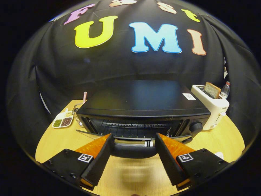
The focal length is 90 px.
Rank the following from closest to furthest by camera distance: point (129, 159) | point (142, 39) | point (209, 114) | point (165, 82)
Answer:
1. point (209, 114)
2. point (129, 159)
3. point (165, 82)
4. point (142, 39)

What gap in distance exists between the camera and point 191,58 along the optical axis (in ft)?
1.521

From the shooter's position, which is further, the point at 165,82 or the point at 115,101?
the point at 165,82

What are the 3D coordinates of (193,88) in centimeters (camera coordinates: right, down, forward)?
(30.3, -5.6, 34.4)

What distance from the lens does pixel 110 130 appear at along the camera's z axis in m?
0.308

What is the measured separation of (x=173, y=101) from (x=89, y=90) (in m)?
0.556

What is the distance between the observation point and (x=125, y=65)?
506 mm

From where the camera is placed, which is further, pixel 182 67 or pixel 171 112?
pixel 182 67

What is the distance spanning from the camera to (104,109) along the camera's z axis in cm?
19.2

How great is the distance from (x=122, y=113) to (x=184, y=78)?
1.941 feet

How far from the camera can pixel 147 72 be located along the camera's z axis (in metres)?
0.529

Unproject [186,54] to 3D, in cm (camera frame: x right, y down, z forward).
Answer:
(39.2, -36.1, 45.5)

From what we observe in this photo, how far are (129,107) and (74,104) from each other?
0.553 metres

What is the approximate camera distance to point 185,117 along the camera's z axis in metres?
0.151

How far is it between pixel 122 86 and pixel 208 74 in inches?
30.13

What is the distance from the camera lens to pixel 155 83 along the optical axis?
31.8 centimetres

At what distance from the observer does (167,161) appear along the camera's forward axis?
6.5 centimetres
